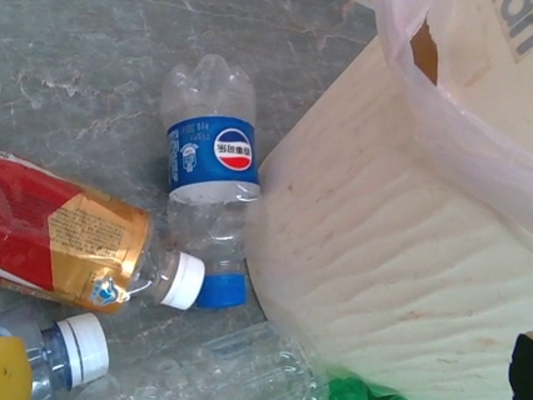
- What about the bin near (392, 253), within 200 mm of the jaw tips? Write 1 for yes and 0 for no.
- 1
- Right or left: which way to slide the gripper toward the blue-labelled bottle near (210, 158)?
- Left.
- Estimate how far the red-labelled bottle near (30, 228) sits to the left or right of the gripper tips.
- Left by 108 mm.
- Along the approach direction, how far must the gripper still advance to reach the blue-labelled bottle near (210, 158)?
- 198 mm.
- How far to go forward till I'm level with the red-labelled bottle near (30, 228)?
- 121 mm.
